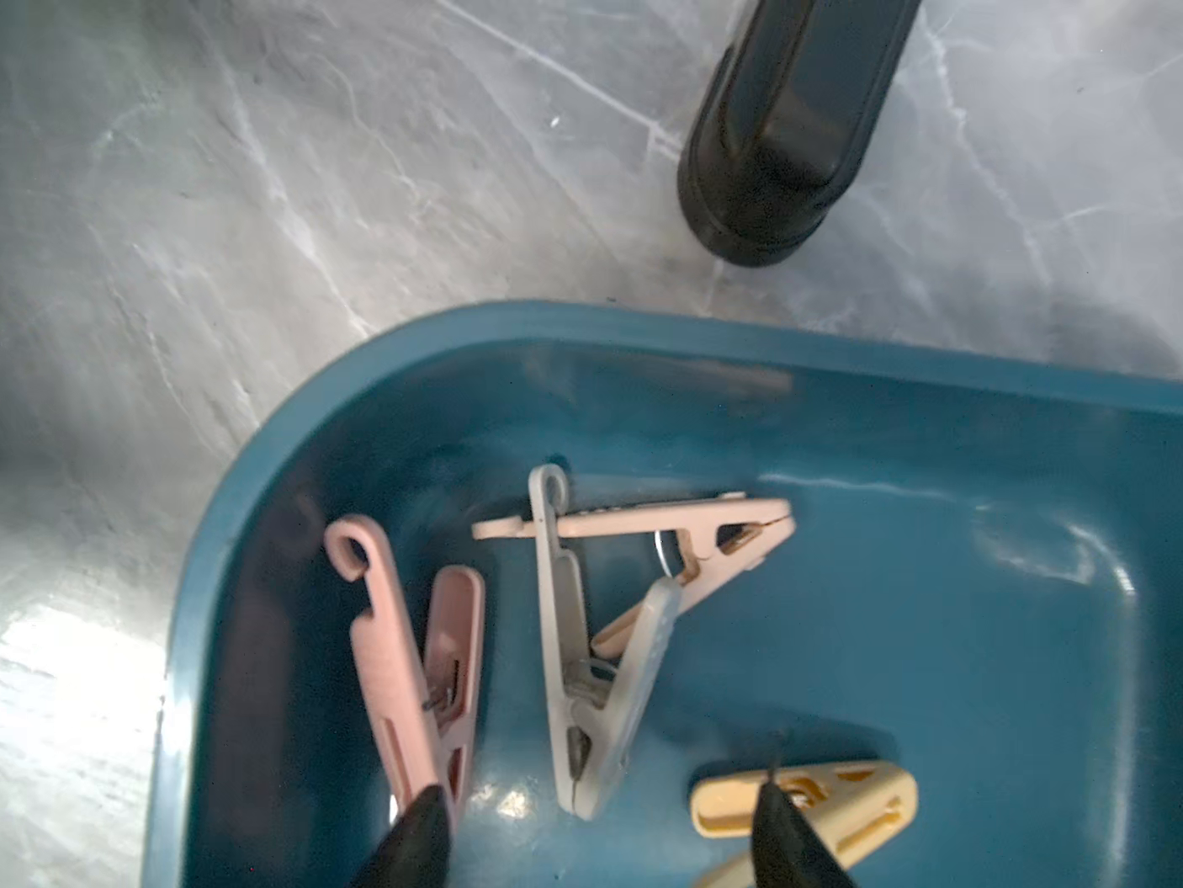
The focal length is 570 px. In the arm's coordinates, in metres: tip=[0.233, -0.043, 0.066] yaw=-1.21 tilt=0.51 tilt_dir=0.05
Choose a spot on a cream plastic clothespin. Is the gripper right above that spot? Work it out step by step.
Cream plastic clothespin: pixel (686, 533)
Where the gripper would land: (579, 731)
Error right in the picture ≈ 0.028 m
Error up in the picture ≈ 0.042 m
Picture right, in the arm's axes = (cos(yaw), sin(yaw)) = (cos(-1.21), sin(-1.21)) = (0.353, -0.936)
Picture up, in the arm's axes = (-sin(yaw), cos(yaw)) = (0.936, 0.353)
Move = error right · picture right + error up · picture up = 0.028 · (0.353, -0.936) + 0.042 · (0.936, 0.353) = (0.049, -0.011) m
New position = tip + move = (0.233, -0.043) + (0.049, -0.011) = (0.282, -0.054) m
Distance to move = √(0.049² + (-0.011)²) = 0.050 m
Lined up (within 0.02 m)? 0.050 ≥ 0.02, so no
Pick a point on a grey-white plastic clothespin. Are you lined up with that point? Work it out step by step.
Grey-white plastic clothespin: pixel (632, 688)
Where the gripper would land: (579, 731)
Error right in the picture ≈ 0.011 m
Error up in the picture ≈ 0.011 m
Picture right, in the arm's axes = (cos(yaw), sin(yaw)) = (cos(-1.21), sin(-1.21)) = (0.353, -0.936)
Picture up, in the arm's axes = (-sin(yaw), cos(yaw)) = (0.936, 0.353)
Move = error right · picture right + error up · picture up = 0.011 · (0.353, -0.936) + 0.011 · (0.936, 0.353) = (0.014, -0.006) m
New position = tip + move = (0.233, -0.043) + (0.014, -0.006) = (0.247, -0.049) m
Distance to move = √(0.014² + (-0.006)²) = 0.015 m
Lined up (within 0.02 m)? 0.015 < 0.02, so yes
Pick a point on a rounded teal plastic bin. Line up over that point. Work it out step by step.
Rounded teal plastic bin: pixel (686, 336)
Where the gripper would land: (579, 731)
Error right in the picture ≈ 0.010 m
Error up in the picture ≈ 0.073 m
Picture right, in the arm's axes = (cos(yaw), sin(yaw)) = (cos(-1.21), sin(-1.21)) = (0.353, -0.936)
Picture up, in the arm's axes = (-sin(yaw), cos(yaw)) = (0.936, 0.353)
Move = error right · picture right + error up · picture up = 0.010 · (0.353, -0.936) + 0.073 · (0.936, 0.353) = (0.072, 0.016) m
New position = tip + move = (0.233, -0.043) + (0.072, 0.016) = (0.305, -0.027) m
Distance to move = √(0.072² + 0.016²) = 0.074 m
Lined up before moving (within 0.02 m)? 0.074 ≥ 0.02, so no
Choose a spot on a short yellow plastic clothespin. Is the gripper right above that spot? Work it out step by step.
Short yellow plastic clothespin: pixel (842, 814)
Where the gripper would land: (579, 731)
Error right in the picture ≈ 0.064 m
Error up in the picture ≈ -0.021 m
Picture right, in the arm's axes = (cos(yaw), sin(yaw)) = (cos(-1.21), sin(-1.21)) = (0.353, -0.936)
Picture up, in the arm's axes = (-sin(yaw), cos(yaw)) = (0.936, 0.353)
Move = error right · picture right + error up · picture up = 0.064 · (0.353, -0.936) + (-0.021) · (0.936, 0.353) = (0.003, -0.067) m
New position = tip + move = (0.233, -0.043) + (0.003, -0.067) = (0.236, -0.110) m
Distance to move = √(0.003² + (-0.067)²) = 0.067 m
Lined up (within 0.02 m)? 0.067 ≥ 0.02, so no
